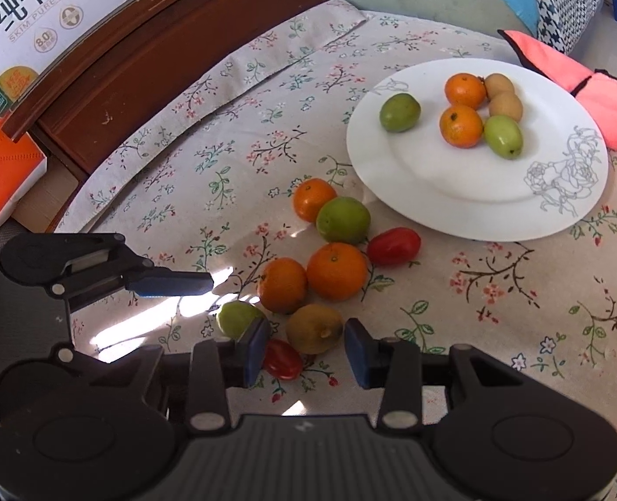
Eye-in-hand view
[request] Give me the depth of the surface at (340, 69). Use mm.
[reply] ~324 millimeters
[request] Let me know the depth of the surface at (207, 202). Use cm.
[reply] ~27 centimeters
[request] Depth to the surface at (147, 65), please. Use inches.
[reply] ~12 inches
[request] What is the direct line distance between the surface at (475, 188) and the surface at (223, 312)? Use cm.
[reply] ~17 centimeters
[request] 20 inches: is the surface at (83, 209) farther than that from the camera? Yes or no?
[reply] no
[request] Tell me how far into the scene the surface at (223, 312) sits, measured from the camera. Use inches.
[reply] ~7 inches
